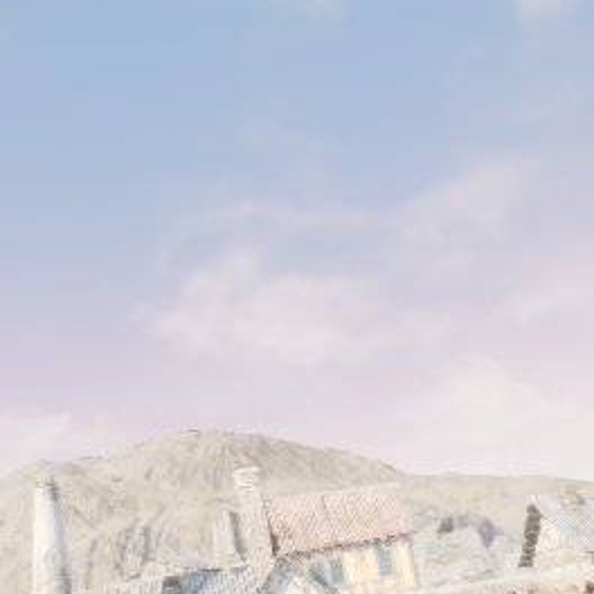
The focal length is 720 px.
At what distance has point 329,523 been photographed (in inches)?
1352

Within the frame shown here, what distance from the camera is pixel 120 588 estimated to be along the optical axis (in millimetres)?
23964

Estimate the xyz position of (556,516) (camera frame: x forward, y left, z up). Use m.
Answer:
(29.32, -11.31, -9.90)

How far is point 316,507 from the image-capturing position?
1399 inches

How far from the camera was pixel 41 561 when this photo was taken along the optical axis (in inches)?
813

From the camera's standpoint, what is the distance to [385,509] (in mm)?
35611

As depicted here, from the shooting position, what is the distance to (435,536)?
73.3 meters

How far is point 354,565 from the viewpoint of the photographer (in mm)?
33043

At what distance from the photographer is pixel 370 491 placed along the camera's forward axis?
3689 cm

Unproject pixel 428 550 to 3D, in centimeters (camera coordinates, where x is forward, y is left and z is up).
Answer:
(7108, -1386, -2750)

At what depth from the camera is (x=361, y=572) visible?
32930 mm
